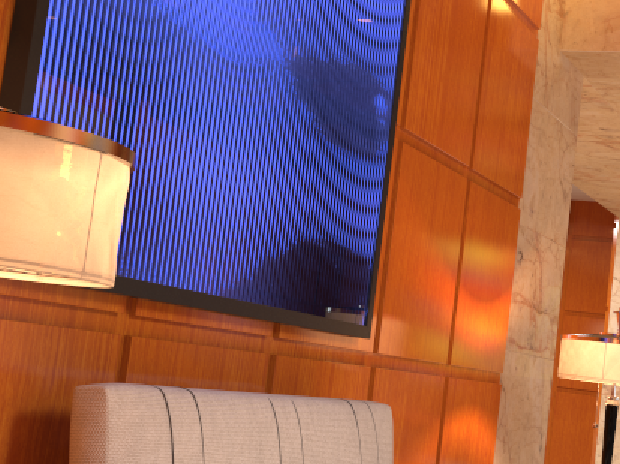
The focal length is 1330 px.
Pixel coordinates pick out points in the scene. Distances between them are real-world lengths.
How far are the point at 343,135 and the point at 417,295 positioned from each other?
41.1 inches

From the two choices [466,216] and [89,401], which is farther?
[466,216]

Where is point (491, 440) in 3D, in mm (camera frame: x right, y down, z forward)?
(807, 926, 5949)

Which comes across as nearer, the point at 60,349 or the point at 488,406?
the point at 60,349

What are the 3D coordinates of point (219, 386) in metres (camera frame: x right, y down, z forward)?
(-0.25, 0.42, 3.60)

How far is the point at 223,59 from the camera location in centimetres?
337

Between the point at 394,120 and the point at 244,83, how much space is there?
1065 millimetres

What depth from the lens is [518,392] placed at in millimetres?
6458

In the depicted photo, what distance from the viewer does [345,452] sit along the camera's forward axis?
368 centimetres

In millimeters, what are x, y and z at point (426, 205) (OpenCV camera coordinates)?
(433, -99, 4957)

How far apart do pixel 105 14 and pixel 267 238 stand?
99 centimetres

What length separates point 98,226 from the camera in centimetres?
159

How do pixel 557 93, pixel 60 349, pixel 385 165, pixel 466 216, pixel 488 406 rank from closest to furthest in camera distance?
pixel 60 349
pixel 385 165
pixel 466 216
pixel 488 406
pixel 557 93

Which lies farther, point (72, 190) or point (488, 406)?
point (488, 406)

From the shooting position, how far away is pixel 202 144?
331 centimetres

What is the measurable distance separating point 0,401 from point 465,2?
119 inches

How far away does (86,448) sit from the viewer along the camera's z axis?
268 cm

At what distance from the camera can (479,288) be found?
5630mm

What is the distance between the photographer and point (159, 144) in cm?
312

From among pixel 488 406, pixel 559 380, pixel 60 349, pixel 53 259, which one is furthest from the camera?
pixel 559 380

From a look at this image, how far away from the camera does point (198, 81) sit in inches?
129

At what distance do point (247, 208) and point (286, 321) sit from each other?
42cm

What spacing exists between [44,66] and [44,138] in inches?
48.5
